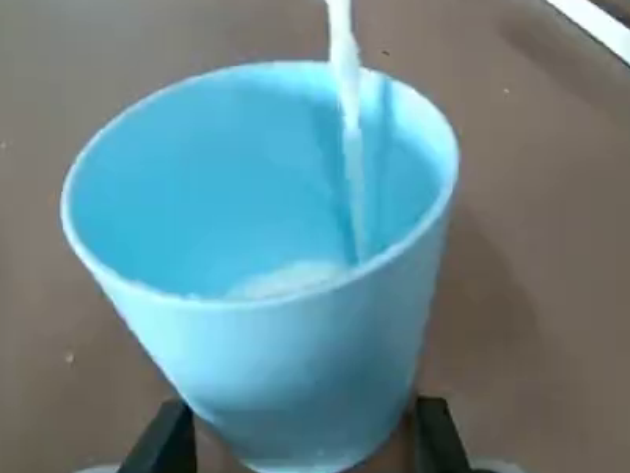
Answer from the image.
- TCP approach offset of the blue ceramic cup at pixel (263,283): 2.3 centimeters
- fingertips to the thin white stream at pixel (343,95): 8.3 centimeters
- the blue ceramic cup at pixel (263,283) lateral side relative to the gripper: Left
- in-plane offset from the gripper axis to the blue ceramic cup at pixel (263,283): 1.4 centimeters left, 3.0 centimeters up
